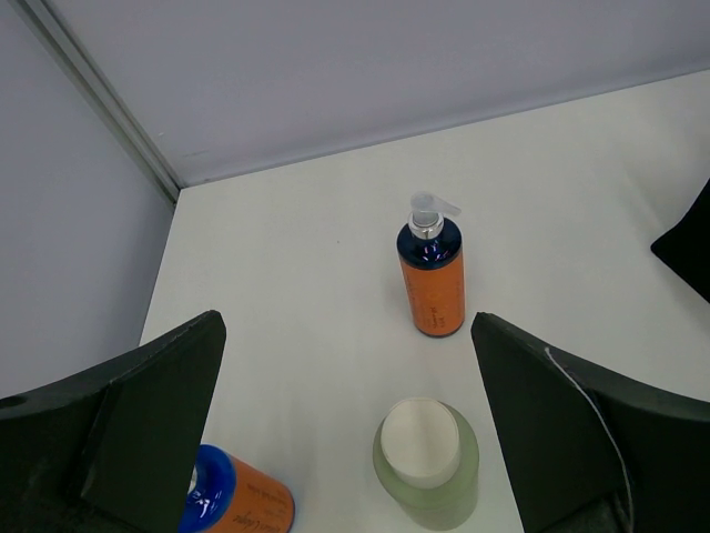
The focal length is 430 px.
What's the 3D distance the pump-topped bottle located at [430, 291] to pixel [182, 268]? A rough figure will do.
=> 381 mm
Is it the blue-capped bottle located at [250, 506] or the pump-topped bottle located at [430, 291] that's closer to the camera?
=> the blue-capped bottle
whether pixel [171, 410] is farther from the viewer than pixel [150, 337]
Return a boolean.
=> false
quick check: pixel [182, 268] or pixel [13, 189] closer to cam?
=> pixel [13, 189]
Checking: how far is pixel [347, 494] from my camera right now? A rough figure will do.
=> 384 mm
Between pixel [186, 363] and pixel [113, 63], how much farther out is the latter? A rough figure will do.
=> 465 mm
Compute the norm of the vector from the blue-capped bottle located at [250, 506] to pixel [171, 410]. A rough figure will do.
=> 240 mm
